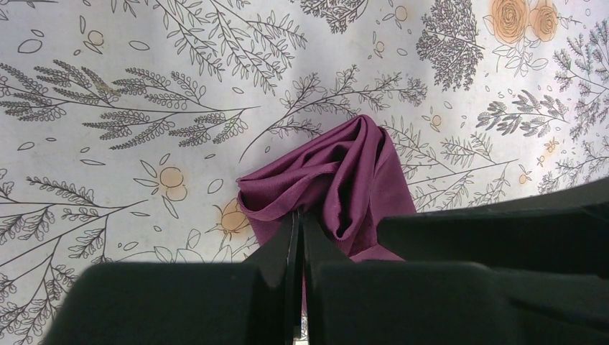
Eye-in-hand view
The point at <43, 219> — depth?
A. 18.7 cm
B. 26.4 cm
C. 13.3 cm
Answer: C.
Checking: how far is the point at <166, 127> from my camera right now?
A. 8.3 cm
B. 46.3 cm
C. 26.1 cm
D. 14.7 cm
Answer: D.
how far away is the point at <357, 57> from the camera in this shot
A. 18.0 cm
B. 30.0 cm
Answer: A.
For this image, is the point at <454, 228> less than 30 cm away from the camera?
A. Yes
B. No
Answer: A.
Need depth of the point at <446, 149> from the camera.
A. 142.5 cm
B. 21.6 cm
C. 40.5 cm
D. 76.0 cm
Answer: B.
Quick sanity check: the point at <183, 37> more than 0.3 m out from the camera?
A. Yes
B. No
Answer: B.
